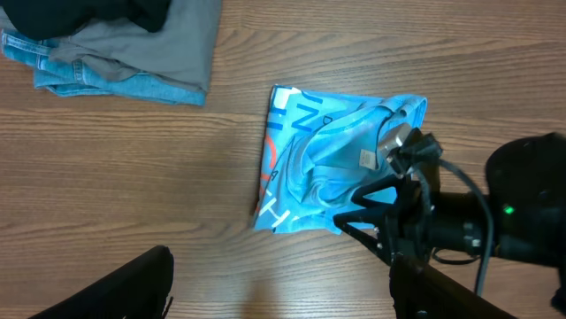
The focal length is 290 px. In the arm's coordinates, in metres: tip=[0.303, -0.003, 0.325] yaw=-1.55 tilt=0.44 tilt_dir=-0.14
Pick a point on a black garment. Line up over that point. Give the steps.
Black garment: pixel (46, 19)
Where the gripper would land: (267, 181)
Gap right in the picture ~ -0.234 m
Gap up in the picture ~ 0.175 m
Picture right, in the arm's axes = (cos(yaw), sin(yaw)) = (cos(-1.55), sin(-1.55)) = (0.021, -1.000)
Picture up, in the arm's axes = (-sin(yaw), cos(yaw)) = (1.000, 0.021)
Move = gap right * picture right + gap up * picture up = -0.234 * (0.021, -1.000) + 0.175 * (1.000, 0.021) = (0.170, 0.238) m
New position = tip + move = (0.303, -0.003) + (0.170, 0.238) = (0.473, 0.235) m
Distance to move = sqrt(0.170**2 + 0.238**2) = 0.292 m
Lined up already (within 0.02 m)? 0.292 >= 0.02, so no
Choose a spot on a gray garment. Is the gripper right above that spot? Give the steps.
Gray garment: pixel (122, 51)
Where the gripper would land: (267, 181)
Gap right in the picture ~ -0.175 m
Gap up in the picture ~ 0.157 m
Picture right, in the arm's axes = (cos(yaw), sin(yaw)) = (cos(-1.55), sin(-1.55)) = (0.021, -1.000)
Picture up, in the arm's axes = (-sin(yaw), cos(yaw)) = (1.000, 0.021)
Move = gap right * picture right + gap up * picture up = -0.175 * (0.021, -1.000) + 0.157 * (1.000, 0.021) = (0.153, 0.178) m
New position = tip + move = (0.303, -0.003) + (0.153, 0.178) = (0.456, 0.175) m
Distance to move = sqrt(0.153**2 + 0.178**2) = 0.235 m
Lined up (within 0.02 m)? 0.235 >= 0.02, so no
